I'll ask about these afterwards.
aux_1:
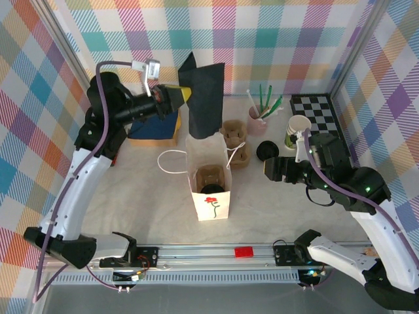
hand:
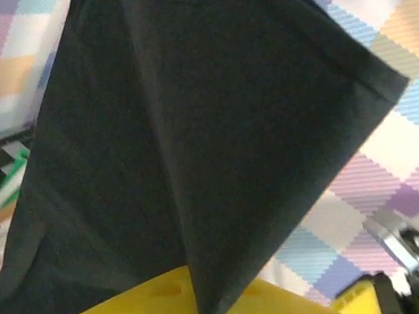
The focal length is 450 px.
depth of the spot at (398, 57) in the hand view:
69.2cm
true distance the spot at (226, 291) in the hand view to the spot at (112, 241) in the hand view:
4.2cm
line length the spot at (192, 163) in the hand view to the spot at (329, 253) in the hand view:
81.7cm
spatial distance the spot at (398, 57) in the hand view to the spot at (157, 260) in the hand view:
69.6cm
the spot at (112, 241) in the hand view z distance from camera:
9.9cm
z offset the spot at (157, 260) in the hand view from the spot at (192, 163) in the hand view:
3.0cm
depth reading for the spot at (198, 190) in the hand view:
6.1cm
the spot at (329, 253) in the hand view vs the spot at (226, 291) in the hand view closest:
The spot at (226, 291) in the hand view
